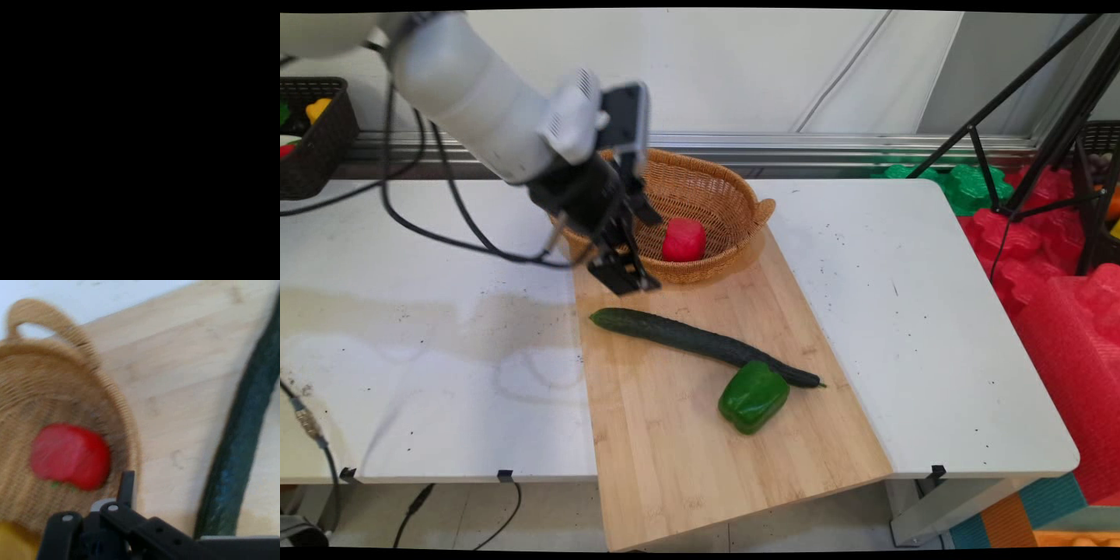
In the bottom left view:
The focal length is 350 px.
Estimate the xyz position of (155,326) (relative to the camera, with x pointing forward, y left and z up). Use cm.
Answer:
(41.8, -1.9, 11.0)

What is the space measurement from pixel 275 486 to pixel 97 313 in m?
0.288

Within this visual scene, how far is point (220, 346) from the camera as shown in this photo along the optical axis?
39.5 cm

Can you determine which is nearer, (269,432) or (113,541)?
(113,541)

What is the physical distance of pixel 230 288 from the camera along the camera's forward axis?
0.404 metres

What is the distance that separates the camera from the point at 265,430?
36.7 cm

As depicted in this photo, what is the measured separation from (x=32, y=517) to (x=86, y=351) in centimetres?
20.6

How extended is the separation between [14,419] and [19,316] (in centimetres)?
14.9

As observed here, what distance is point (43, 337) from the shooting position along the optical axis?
459 millimetres

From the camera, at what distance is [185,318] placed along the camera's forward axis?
0.411 metres

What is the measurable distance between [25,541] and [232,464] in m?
0.218

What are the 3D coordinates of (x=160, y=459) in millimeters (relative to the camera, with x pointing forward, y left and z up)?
(389, -23, -44)

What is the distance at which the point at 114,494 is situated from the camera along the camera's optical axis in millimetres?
386

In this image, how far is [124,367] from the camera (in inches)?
16.49

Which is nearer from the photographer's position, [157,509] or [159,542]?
[159,542]

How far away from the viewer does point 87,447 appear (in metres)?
0.344

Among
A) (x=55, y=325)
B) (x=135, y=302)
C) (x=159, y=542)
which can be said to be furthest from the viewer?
(x=135, y=302)

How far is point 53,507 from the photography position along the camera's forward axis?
0.402 metres

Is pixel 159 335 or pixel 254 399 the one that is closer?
pixel 254 399

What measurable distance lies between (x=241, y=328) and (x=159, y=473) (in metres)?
0.185

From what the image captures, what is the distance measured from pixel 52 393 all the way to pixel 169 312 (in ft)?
0.558

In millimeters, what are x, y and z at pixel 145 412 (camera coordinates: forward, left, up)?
(403, -6, 9)

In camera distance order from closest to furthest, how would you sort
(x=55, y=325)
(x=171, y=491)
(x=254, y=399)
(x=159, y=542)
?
(x=159, y=542), (x=55, y=325), (x=254, y=399), (x=171, y=491)
